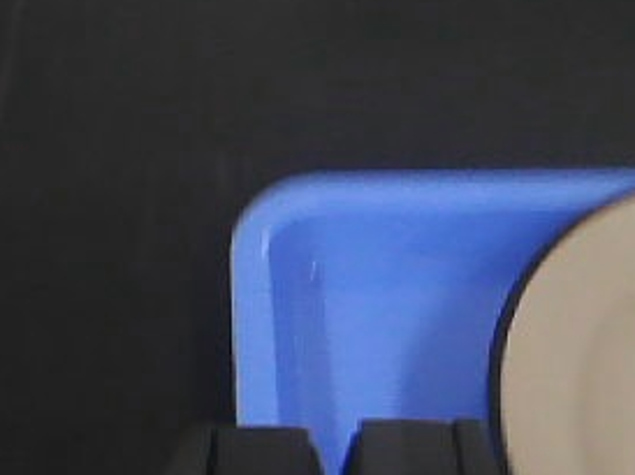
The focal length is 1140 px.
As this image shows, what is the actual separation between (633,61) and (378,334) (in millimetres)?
208

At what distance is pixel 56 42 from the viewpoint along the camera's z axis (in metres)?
0.54

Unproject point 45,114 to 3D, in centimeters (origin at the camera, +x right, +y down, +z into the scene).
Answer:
(-12.2, -5.5, 51.2)

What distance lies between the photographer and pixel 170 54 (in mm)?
539

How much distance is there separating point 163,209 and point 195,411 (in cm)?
9.8

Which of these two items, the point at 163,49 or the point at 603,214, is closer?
the point at 603,214

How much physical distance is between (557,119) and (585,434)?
0.19 metres

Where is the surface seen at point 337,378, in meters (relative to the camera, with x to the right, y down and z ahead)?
(0.008, 0.054, 0.434)

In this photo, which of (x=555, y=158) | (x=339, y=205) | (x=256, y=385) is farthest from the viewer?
(x=555, y=158)

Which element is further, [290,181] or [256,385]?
[290,181]

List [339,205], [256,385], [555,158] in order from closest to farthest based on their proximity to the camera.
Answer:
[256,385], [339,205], [555,158]

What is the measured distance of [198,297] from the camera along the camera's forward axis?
17.97 inches

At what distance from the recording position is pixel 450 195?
0.45m

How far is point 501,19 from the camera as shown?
567 millimetres

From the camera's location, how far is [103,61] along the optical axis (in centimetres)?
53.5

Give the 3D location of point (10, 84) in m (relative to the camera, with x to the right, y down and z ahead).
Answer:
(-0.140, -0.070, 0.522)

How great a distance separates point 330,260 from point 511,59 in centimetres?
15.9

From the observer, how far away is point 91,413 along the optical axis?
1.389ft

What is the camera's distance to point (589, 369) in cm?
39.3

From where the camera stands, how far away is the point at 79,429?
1.375 feet

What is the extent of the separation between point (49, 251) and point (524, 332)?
0.654ft

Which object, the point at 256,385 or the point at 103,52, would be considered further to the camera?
the point at 103,52

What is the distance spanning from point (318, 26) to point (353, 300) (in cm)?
16.5
